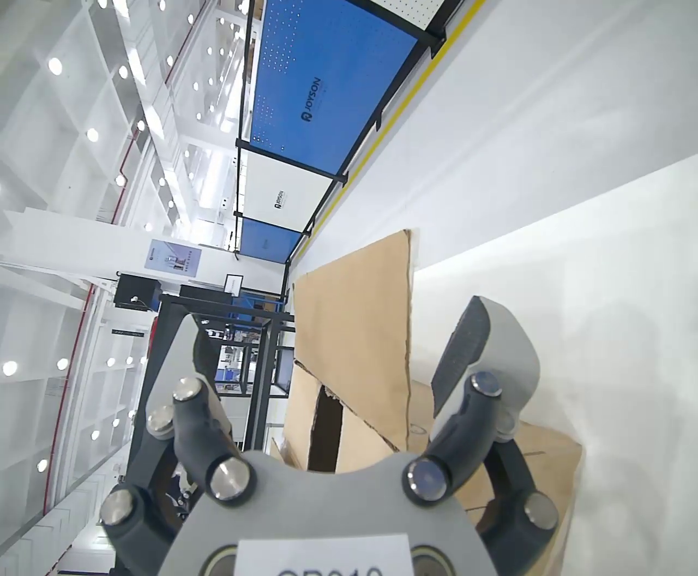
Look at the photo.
measured distance the spot at pixel (635, 307) to the spot at pixel (495, 411) (inches) = 7.3
measured distance the spot at pixel (229, 264) to the spot at pixel (359, 298) (inches) = 135.8
measured distance the spot at pixel (407, 309) to the spot at pixel (600, 418) (inches) = 7.1
the spot at pixel (497, 20) vs the spot at pixel (229, 264) farther = spot at pixel (229, 264)
